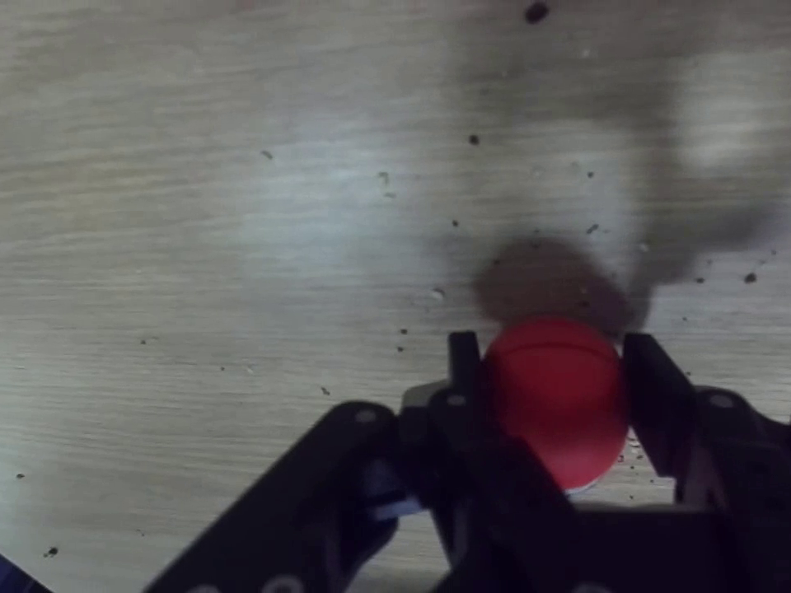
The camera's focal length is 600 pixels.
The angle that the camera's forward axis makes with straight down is 45°.
